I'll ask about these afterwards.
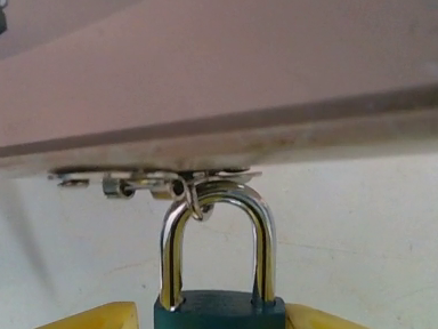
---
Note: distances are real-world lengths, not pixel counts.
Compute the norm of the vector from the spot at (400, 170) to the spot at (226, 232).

around 57 mm

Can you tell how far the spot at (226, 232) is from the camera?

around 144 mm

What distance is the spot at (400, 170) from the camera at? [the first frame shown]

around 112 mm

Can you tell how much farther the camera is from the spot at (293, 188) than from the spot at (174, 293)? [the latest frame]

around 42 mm

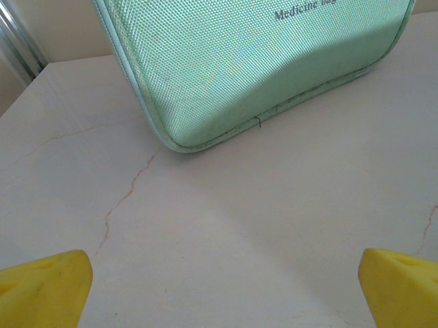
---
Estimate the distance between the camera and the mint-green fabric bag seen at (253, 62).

around 187 mm

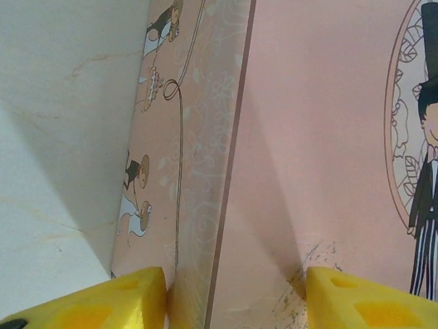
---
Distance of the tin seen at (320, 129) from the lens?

around 92 mm

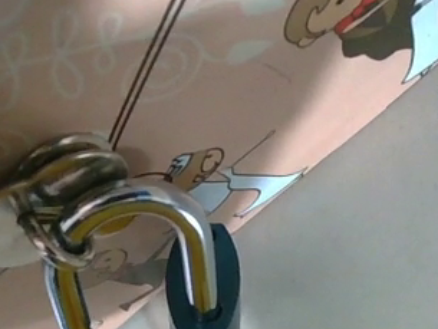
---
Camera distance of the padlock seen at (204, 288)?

around 78 mm

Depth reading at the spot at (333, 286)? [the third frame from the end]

around 148 mm

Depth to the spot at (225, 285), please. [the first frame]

around 144 mm

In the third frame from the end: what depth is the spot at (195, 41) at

around 158 mm

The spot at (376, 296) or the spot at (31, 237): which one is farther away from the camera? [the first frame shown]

the spot at (31, 237)

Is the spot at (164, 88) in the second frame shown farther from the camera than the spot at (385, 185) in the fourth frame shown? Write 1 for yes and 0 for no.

1

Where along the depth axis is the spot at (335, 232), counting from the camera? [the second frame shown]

around 168 mm

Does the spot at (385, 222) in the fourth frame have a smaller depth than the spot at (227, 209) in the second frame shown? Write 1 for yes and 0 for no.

1

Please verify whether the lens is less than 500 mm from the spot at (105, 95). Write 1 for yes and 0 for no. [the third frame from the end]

1

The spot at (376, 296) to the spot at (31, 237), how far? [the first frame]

around 161 mm

